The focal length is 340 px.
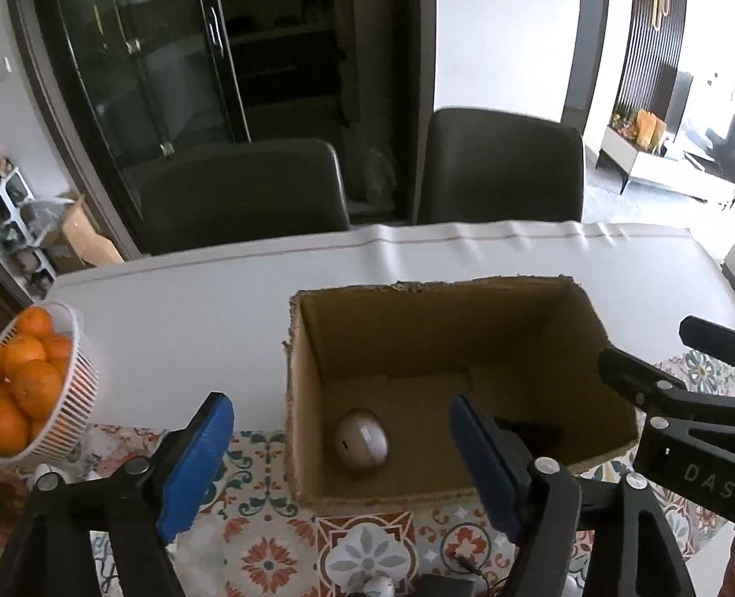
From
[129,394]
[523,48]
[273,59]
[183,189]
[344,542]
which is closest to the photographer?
[344,542]

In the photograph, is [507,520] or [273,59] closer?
[507,520]

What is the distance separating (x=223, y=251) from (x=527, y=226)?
497mm

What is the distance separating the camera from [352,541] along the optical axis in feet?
0.849

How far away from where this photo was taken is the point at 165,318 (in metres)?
0.423

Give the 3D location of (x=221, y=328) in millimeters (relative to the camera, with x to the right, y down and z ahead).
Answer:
(-187, 38, 412)

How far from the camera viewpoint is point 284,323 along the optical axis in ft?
1.366

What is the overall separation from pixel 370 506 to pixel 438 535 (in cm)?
16.7

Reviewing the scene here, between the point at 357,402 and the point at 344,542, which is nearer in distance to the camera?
the point at 344,542

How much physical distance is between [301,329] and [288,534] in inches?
7.96

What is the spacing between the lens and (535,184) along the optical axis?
655mm

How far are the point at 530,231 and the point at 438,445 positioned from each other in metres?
0.383

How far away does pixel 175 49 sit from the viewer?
879mm

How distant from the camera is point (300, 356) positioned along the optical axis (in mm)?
232

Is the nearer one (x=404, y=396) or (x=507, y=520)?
(x=507, y=520)

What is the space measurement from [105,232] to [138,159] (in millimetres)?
425

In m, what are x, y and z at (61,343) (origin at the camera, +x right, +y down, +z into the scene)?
(-0.422, 0.060, 0.332)

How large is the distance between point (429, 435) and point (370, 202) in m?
1.545

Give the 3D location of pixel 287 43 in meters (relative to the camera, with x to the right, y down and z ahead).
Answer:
(-0.614, -2.128, 2.217)

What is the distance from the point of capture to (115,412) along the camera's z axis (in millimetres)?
329

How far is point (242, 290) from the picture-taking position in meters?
0.451

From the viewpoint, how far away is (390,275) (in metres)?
0.462

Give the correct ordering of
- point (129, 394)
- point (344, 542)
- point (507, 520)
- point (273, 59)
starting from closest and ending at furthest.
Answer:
point (507, 520)
point (344, 542)
point (129, 394)
point (273, 59)
